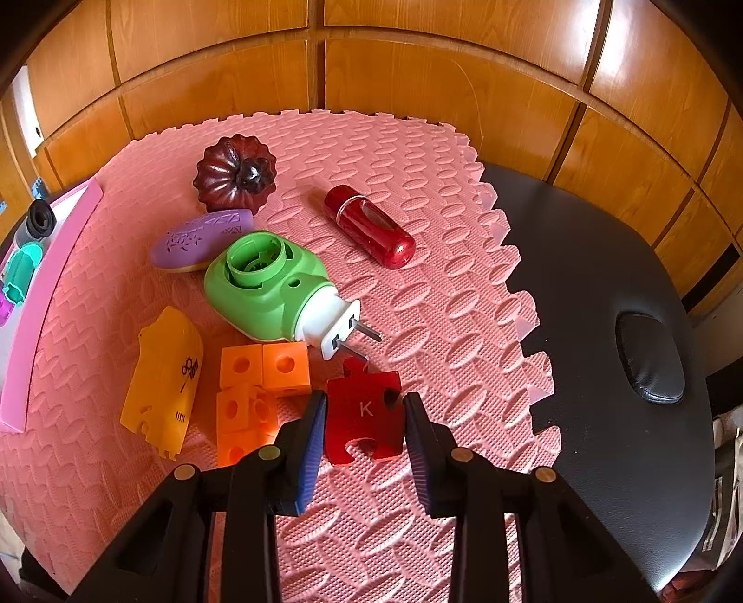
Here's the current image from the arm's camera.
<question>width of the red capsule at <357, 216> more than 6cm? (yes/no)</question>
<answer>no</answer>
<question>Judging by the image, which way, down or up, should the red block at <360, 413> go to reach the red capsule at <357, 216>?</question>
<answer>up</answer>
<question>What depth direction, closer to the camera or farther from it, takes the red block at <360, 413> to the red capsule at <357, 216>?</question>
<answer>farther</answer>
